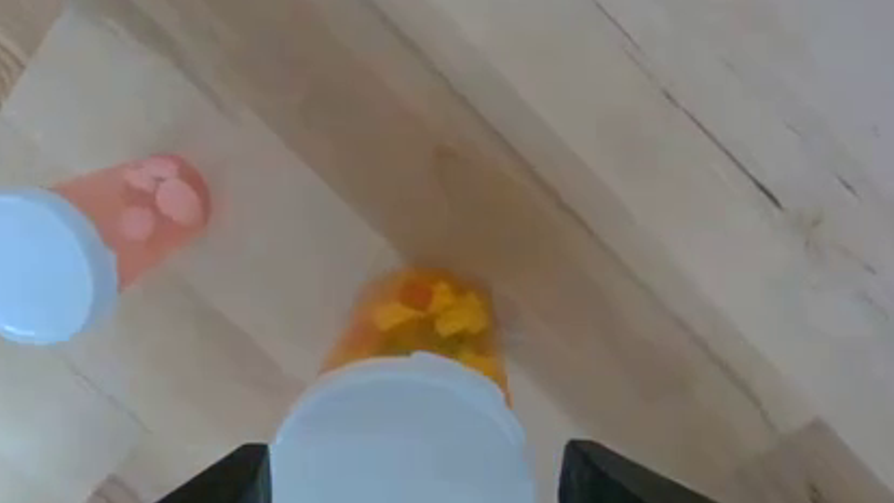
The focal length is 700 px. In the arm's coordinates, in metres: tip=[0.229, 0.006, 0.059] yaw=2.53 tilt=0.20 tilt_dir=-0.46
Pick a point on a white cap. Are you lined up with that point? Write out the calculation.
White cap: at (398, 476)
Going straight down, the gripper lands at: (418, 457)
Error right in the picture ~ -0.004 m
Error up in the picture ~ -0.004 m
Picture right, in the arm's axes = (cos(yaw), sin(yaw)) = (cos(2.53), sin(2.53)) = (-0.819, 0.574)
Picture up, in the arm's axes = (-sin(yaw), cos(yaw)) = (-0.574, -0.819)
Move = error right * picture right + error up * picture up = -0.004 * (-0.819, 0.574) + (-0.004) * (-0.574, -0.819) = (0.006, 0.001) m
Target = tip + move = (0.229, 0.006) + (0.006, 0.001) = (0.235, 0.007) m
Distance to move = sqrt(0.006**2 + 0.001**2) = 0.006 m
Lined up (within 0.02 m)? 0.006 < 0.02, so yes
